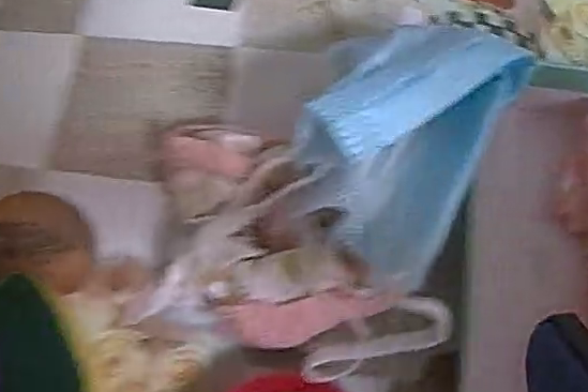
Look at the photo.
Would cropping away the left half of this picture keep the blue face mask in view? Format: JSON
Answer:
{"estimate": "yes"}
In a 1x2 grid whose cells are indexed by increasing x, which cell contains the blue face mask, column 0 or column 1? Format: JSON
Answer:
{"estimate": "column 1"}
